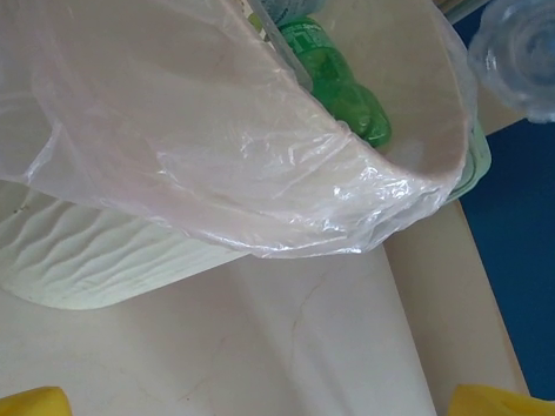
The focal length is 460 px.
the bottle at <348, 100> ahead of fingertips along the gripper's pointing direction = 23.3 centimeters
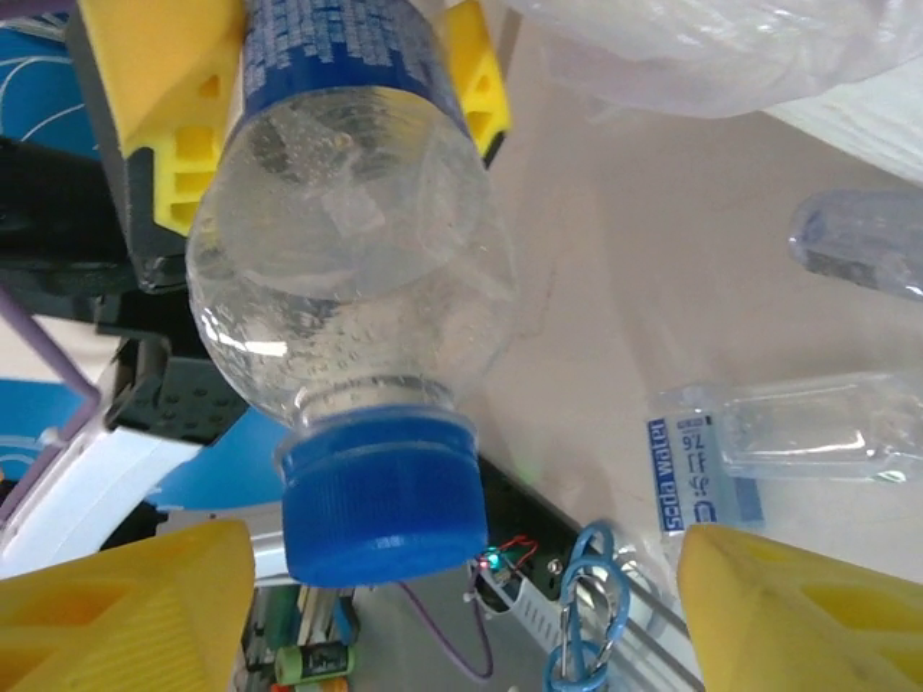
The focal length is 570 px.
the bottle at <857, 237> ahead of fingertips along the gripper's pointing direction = 24.3 centimeters
